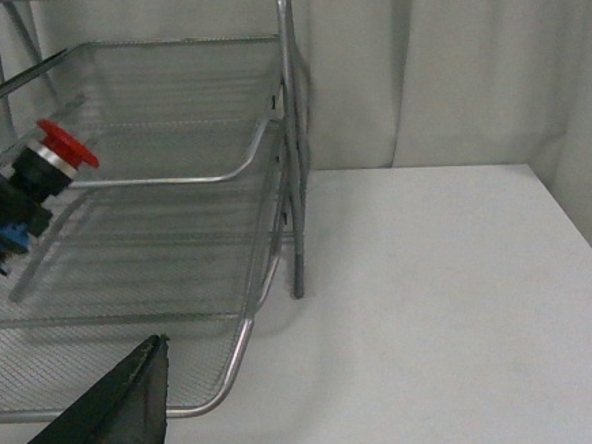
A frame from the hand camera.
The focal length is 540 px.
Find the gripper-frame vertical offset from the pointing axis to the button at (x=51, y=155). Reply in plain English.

Move the gripper 3.7 cm down.

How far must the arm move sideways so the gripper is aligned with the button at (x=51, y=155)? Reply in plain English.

Roughly 14.2 cm left for the button at (x=51, y=155).

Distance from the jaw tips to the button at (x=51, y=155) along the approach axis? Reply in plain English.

16.8 cm.

